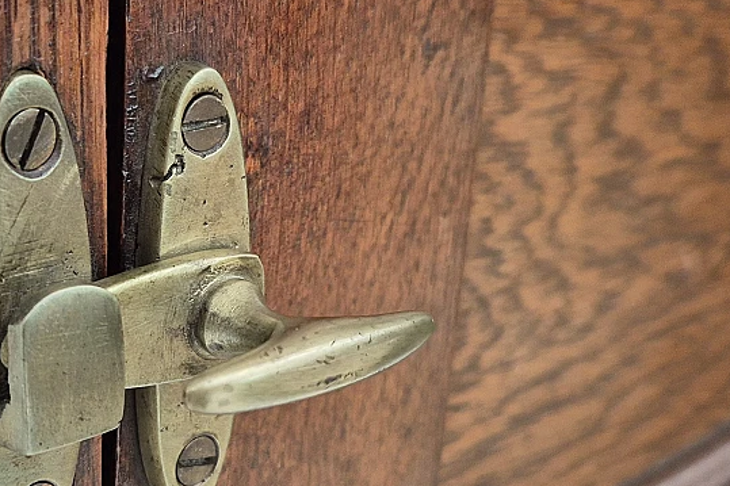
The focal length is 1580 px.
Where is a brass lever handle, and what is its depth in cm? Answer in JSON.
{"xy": [290, 352], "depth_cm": 23.5}
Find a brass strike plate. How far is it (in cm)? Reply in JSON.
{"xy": [3, 291], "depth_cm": 23.2}
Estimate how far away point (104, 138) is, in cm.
24.0
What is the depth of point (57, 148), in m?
0.234
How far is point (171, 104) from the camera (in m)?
0.245
